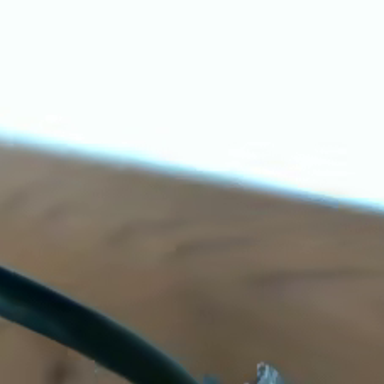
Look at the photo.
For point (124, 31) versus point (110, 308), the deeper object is point (110, 308).
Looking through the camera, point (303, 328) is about 48.1 cm away.
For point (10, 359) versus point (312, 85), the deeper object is point (10, 359).
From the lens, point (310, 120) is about 44.3 cm away.
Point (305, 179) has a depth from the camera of 52.4 cm.
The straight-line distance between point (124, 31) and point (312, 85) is 16.3 cm.
